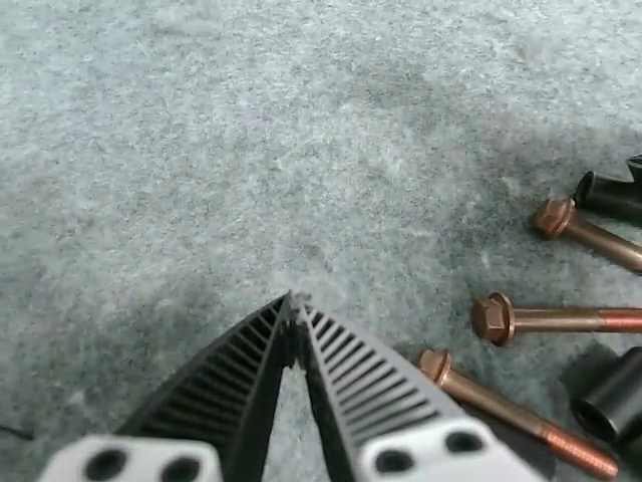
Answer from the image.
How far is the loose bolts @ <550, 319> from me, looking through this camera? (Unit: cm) The camera is 16.9 centimetres from the loose bolts @ <550, 319>.
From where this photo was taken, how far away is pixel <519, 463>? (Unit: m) It's about 0.070 metres away.
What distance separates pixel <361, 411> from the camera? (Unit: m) 0.086 metres, roughly.
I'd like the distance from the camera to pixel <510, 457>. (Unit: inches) Around 2.8 inches.
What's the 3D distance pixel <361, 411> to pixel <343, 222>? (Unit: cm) 11.9 centimetres or so.
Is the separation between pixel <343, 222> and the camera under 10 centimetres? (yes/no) No.
